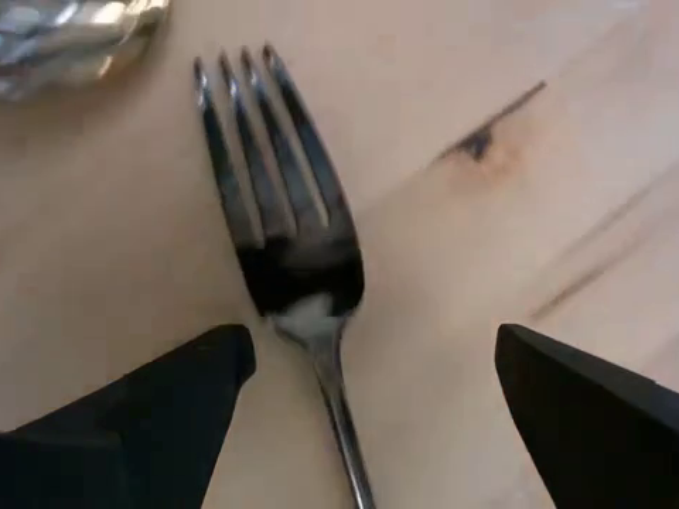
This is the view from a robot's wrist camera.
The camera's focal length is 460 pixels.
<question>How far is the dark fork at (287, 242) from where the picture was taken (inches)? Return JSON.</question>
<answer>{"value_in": 3.5}</answer>
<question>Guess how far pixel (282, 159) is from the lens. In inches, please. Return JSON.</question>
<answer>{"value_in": 3.5}</answer>
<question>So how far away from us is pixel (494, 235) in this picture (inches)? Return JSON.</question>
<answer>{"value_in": 4.0}</answer>
